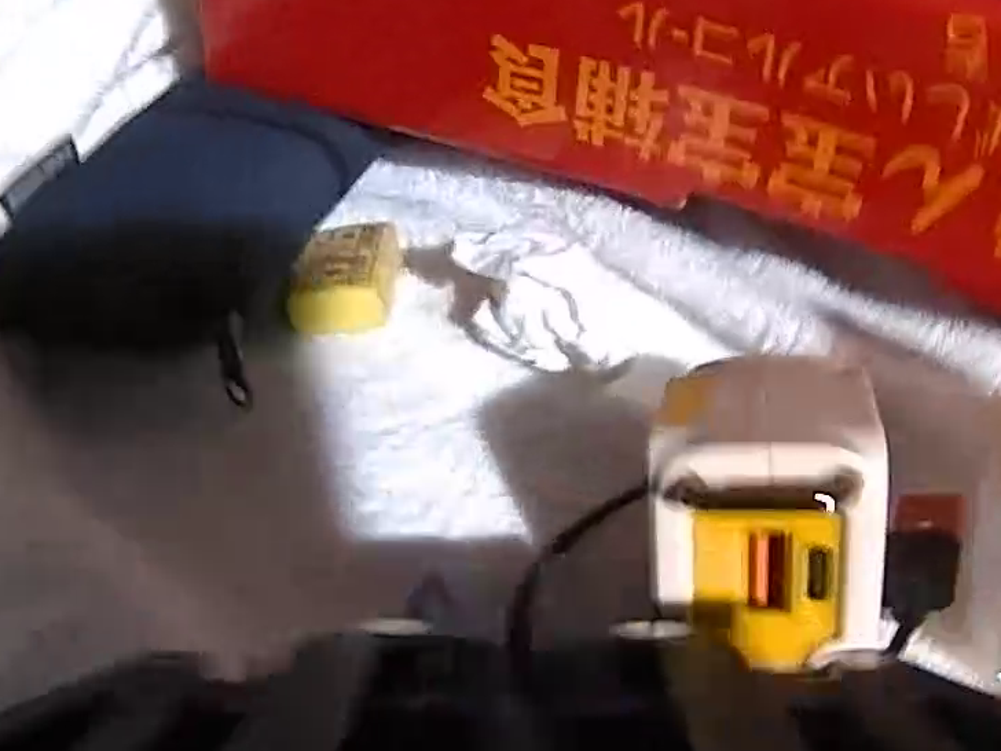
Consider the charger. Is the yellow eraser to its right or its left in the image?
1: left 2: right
1
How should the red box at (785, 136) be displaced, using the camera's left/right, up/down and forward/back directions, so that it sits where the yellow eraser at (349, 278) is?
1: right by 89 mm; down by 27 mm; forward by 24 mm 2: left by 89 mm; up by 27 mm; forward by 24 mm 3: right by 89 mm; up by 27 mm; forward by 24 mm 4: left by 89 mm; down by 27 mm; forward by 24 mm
4
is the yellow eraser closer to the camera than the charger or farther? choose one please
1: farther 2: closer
1
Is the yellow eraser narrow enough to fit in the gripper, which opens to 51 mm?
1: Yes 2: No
1
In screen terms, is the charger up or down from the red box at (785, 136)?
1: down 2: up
1
